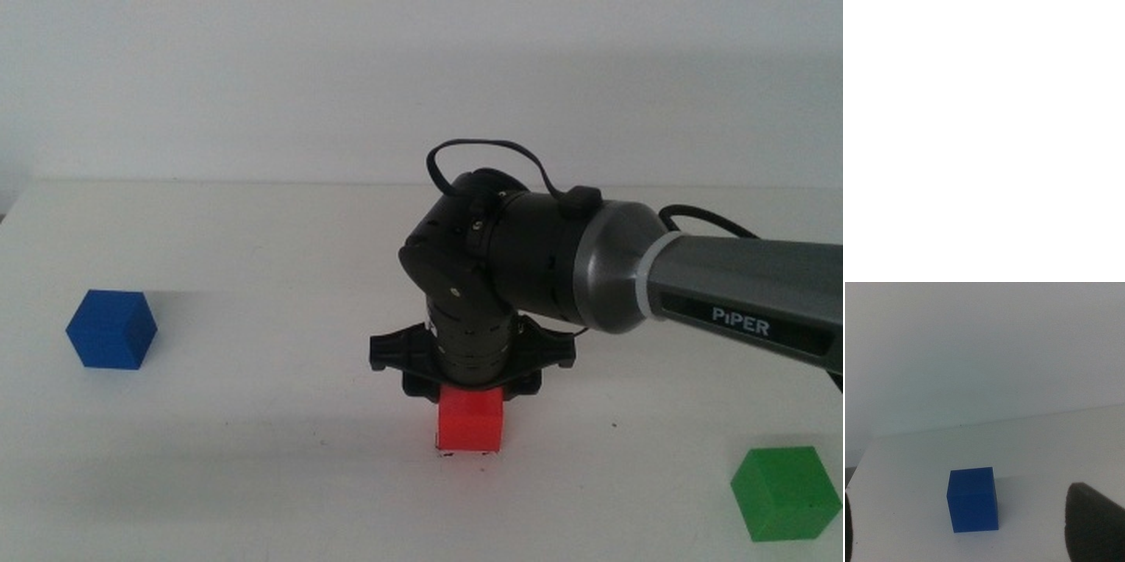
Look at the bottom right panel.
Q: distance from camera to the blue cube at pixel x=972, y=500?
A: about 0.372 meters
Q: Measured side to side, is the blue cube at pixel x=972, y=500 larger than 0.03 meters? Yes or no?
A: yes
